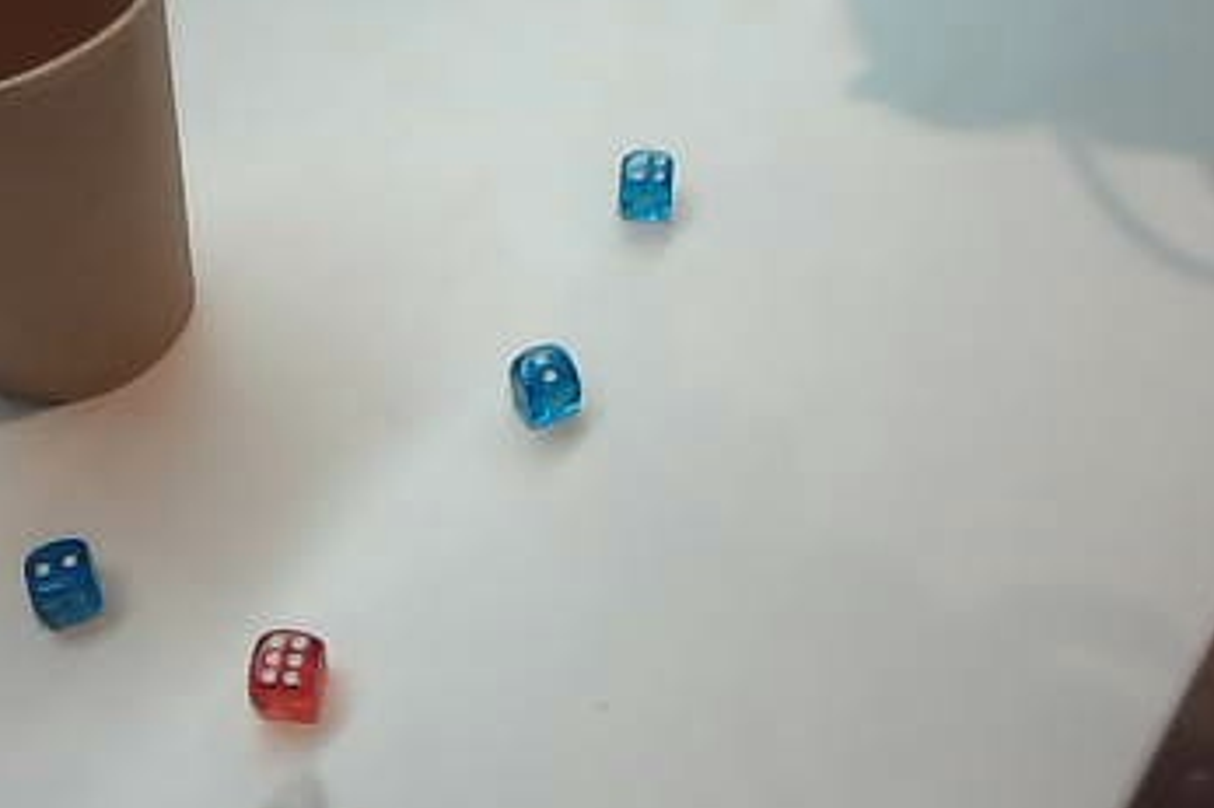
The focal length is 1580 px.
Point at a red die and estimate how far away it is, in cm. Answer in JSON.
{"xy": [288, 659], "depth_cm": 27.5}
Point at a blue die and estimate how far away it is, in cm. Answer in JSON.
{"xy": [64, 582], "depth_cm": 28.8}
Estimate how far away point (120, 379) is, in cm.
33.0
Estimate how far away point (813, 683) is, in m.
0.279
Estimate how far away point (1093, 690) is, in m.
0.276
